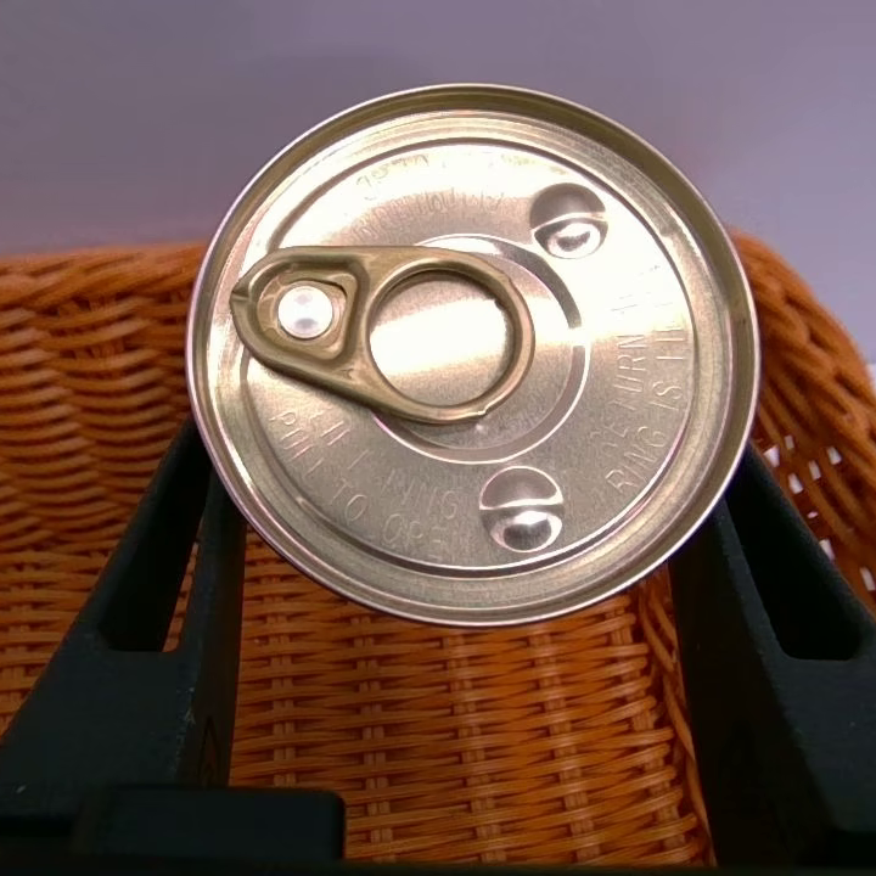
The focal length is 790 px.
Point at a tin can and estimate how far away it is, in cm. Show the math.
Pixel: (472, 354)
Opposite edges: (187, 355), (759, 355)
Size in the image = 759 - 187 = 572 px
Physical size: about 7.2 cm
Depth = focal length * physical size / size in the image = 790 * 7.2 / 572 = 9.9 cm
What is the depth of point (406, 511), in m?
0.096
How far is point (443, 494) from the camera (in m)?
0.096
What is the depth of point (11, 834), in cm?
6.7
